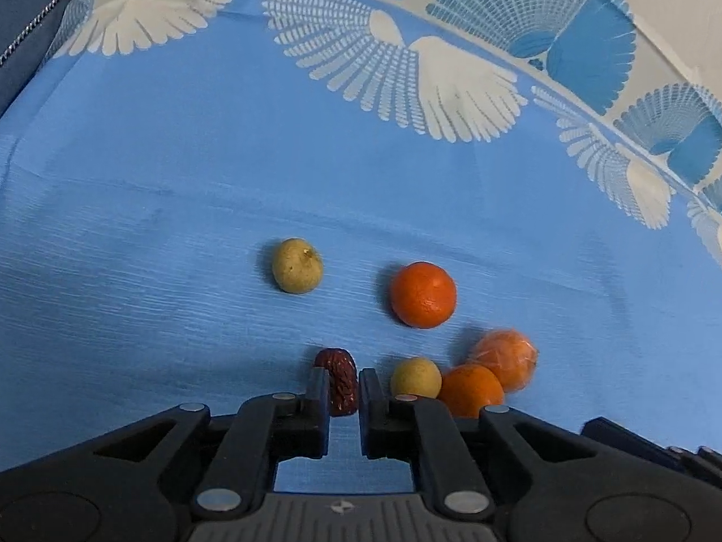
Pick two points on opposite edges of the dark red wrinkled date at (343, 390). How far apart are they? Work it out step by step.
Actual size ≈ 3.3 cm
Edge pixels: (329, 348), (351, 414)
Apparent size = sqrt((351 - 329)^2 + (414 - 348)^2) = 70 px
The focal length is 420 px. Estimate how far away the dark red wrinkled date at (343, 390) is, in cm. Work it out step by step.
Depth = focal length * actual size / apparent size = 420 * 3.3 / 70 = 19.8 cm
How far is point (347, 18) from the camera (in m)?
0.34
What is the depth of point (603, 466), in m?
0.06
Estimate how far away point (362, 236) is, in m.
0.25
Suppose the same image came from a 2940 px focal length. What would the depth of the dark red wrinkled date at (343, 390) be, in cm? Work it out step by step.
Depth = focal length * actual size / apparent size = 2940 * 3.3 / 70 = 138.6 cm
